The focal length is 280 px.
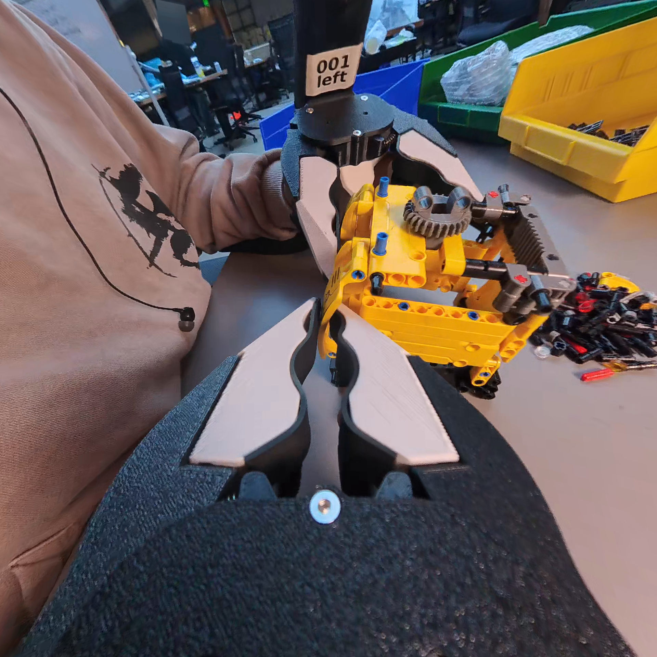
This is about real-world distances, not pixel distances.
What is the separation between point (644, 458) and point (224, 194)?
1.354ft

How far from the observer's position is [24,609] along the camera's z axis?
154 mm

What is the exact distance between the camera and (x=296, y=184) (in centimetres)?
17.9

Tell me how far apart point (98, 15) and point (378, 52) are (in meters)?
2.091

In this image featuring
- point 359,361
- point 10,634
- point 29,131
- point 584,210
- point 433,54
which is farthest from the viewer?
point 433,54

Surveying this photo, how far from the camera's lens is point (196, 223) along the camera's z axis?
0.356 meters

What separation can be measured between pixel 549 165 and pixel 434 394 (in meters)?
0.413

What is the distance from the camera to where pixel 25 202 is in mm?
183

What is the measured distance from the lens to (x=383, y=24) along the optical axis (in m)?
2.021

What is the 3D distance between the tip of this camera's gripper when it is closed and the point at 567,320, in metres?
0.167

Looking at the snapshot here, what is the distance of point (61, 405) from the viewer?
16.2cm

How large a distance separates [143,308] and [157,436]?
217 mm

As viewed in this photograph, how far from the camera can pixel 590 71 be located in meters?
0.348

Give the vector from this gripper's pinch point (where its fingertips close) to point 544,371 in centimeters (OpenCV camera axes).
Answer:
(14.2, 4.3, 2.8)

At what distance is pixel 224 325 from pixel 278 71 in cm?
596.3

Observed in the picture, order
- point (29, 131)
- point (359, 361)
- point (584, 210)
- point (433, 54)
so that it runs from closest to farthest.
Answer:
point (359, 361) → point (29, 131) → point (584, 210) → point (433, 54)

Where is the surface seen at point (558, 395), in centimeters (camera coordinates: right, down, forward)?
(14.1, 4.1, 16.9)

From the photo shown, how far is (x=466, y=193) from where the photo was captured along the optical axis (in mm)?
119

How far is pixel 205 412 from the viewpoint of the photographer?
0.244 feet

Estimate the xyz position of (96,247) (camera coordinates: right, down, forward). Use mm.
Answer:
(-186, -65, 221)

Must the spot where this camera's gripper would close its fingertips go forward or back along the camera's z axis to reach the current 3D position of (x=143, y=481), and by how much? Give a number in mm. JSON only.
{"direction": "back", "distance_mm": 94}

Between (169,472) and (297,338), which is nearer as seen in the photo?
(169,472)

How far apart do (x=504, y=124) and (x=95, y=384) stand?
0.533m

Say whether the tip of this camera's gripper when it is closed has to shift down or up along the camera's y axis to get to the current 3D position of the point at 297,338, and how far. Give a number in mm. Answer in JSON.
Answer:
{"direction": "down", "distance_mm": 18}

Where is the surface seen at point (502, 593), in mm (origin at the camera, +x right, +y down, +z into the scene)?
(26, 40, 42)

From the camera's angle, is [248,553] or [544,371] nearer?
[248,553]

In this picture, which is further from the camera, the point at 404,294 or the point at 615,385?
the point at 404,294
